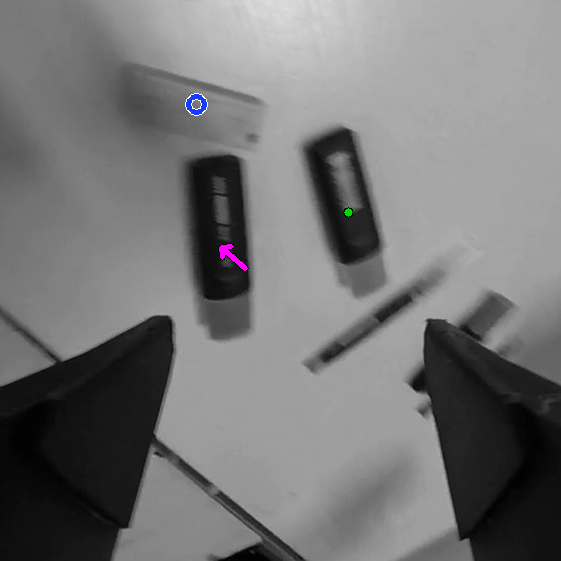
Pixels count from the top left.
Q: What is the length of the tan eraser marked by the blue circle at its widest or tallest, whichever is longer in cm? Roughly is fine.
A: 6 cm
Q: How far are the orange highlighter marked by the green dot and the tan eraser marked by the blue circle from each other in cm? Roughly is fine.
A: 9 cm
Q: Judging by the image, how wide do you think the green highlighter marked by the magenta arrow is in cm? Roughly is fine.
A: 3 cm
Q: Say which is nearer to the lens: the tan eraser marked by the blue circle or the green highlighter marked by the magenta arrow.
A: the tan eraser
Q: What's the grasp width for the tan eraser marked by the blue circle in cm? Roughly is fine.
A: 2 cm
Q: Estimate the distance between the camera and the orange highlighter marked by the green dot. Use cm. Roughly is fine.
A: 25 cm
